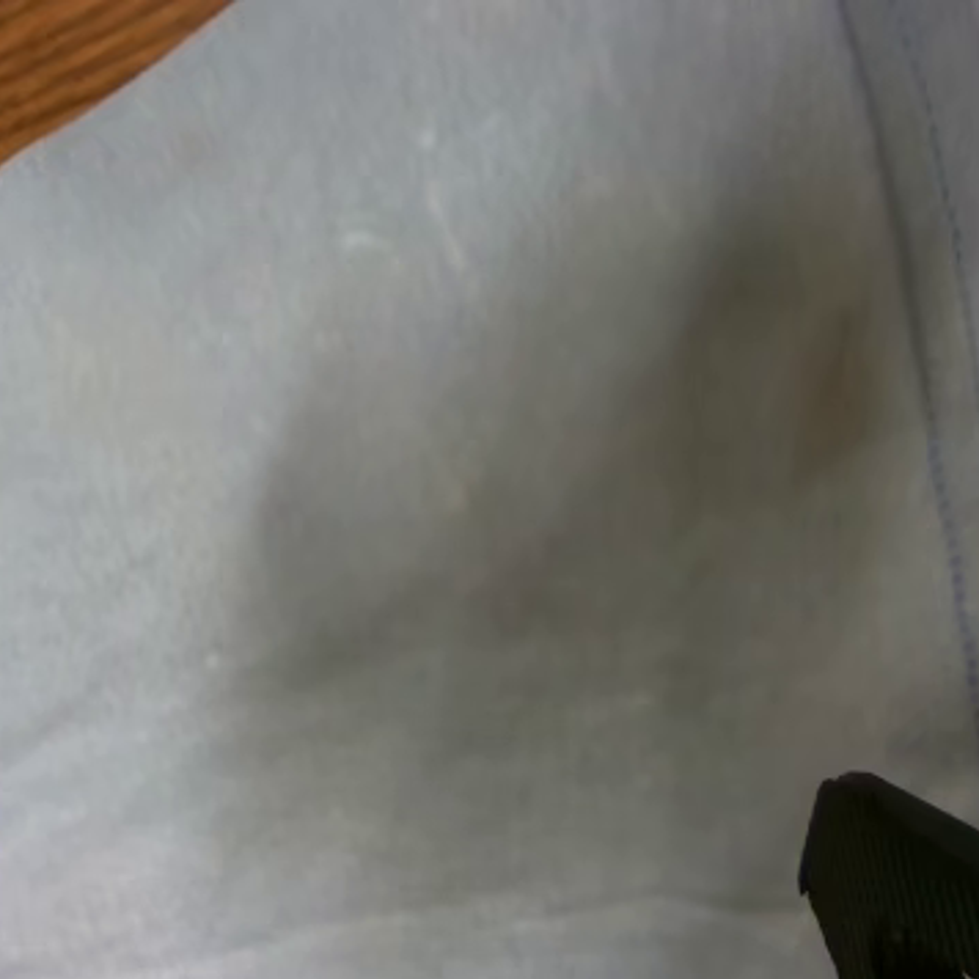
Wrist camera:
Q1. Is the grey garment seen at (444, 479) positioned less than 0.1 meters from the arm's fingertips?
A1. yes

